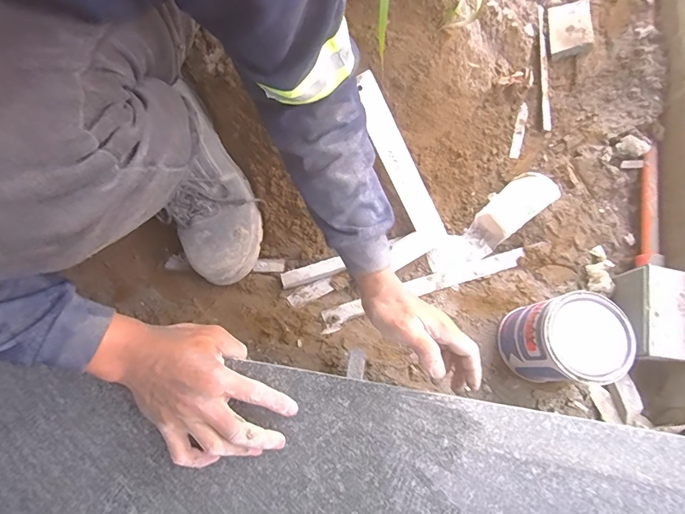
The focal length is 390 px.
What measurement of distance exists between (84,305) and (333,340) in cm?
30.1

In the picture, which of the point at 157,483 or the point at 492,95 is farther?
the point at 492,95

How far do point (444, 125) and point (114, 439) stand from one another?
568mm

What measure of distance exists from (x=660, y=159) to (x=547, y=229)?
197 mm

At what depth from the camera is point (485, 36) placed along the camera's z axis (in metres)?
0.646

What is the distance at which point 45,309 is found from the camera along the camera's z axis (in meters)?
0.319

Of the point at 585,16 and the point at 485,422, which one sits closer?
the point at 485,422

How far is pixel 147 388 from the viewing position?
1.177ft

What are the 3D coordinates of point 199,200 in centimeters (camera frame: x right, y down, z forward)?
(-18.9, -7.5, 52.1)

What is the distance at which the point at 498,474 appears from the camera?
15.04 inches

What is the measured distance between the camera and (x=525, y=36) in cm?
68.7

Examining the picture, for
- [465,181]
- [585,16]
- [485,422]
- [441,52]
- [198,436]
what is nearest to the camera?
[198,436]

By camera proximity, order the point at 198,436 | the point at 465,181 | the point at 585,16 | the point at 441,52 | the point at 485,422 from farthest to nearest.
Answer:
the point at 585,16 → the point at 465,181 → the point at 441,52 → the point at 485,422 → the point at 198,436

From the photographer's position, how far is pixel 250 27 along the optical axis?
21.9 cm

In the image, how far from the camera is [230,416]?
0.355 meters

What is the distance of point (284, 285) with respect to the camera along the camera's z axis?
557mm

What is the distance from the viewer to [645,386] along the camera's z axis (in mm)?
531

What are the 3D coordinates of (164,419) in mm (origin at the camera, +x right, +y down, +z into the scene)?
(-162, 148, 357)

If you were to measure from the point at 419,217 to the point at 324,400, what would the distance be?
0.292m

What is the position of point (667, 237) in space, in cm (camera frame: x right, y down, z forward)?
(46.9, -2.9, 56.9)

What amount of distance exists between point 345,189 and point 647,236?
0.491 meters

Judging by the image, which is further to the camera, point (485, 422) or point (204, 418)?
point (485, 422)

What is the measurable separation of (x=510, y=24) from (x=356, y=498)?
732mm
